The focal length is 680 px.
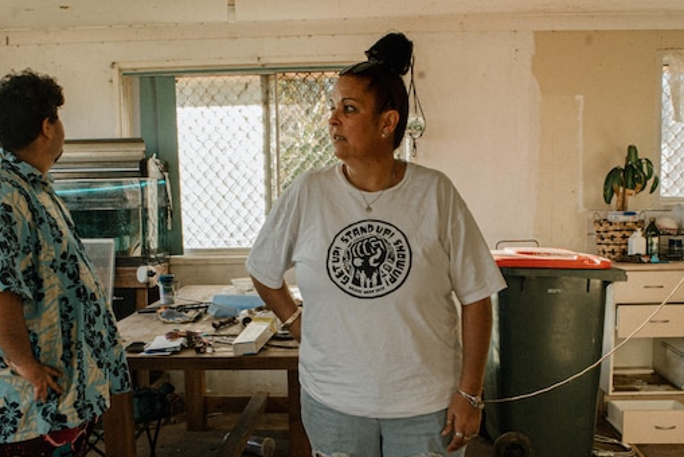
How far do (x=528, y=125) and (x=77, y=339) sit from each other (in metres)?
3.64

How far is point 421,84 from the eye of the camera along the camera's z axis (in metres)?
4.84

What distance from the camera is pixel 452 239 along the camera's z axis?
1.71 m

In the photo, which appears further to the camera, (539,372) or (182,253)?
(182,253)

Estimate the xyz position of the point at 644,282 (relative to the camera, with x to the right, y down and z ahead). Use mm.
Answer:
(1866, 340, 4195)

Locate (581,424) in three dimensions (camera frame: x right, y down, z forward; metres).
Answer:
(1.24, 1.02, 3.48)

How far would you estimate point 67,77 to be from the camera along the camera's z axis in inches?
196

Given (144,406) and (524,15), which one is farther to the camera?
(524,15)

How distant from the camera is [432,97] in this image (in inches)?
190

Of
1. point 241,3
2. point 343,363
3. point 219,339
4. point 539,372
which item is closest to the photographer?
point 343,363

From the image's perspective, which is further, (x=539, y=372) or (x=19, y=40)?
(x=19, y=40)

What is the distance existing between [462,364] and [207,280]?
3435 mm

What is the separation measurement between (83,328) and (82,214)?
2.73m

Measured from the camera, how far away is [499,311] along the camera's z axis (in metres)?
3.58

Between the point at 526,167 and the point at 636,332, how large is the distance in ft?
4.64

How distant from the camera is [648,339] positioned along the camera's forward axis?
4.74 metres

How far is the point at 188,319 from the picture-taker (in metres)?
3.24

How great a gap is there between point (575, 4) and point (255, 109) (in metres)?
2.26

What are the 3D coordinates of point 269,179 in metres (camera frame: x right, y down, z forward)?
(-0.53, -0.35, 4.95)

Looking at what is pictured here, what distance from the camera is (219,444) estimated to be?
3.87 meters

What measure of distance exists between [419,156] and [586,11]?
1.46 m

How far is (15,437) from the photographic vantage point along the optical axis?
184 cm

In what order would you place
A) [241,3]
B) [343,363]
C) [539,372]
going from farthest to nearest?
[241,3]
[539,372]
[343,363]
